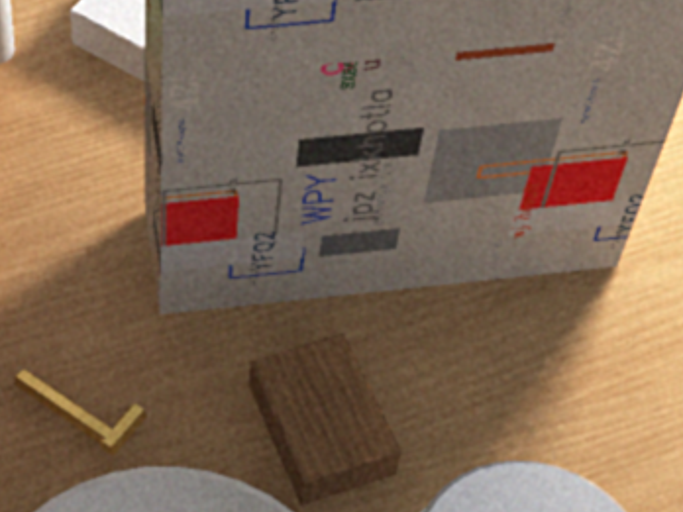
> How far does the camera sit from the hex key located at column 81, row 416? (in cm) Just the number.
71.0
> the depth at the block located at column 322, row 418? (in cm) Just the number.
70.4
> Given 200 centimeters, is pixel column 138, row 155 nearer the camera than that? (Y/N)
Y.
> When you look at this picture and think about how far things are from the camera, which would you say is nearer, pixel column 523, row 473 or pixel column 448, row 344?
pixel column 523, row 473
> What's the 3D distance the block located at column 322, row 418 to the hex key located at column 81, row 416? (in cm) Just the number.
9.9
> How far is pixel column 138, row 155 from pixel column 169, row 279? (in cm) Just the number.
9.1
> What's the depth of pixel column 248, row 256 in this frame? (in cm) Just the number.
72.4
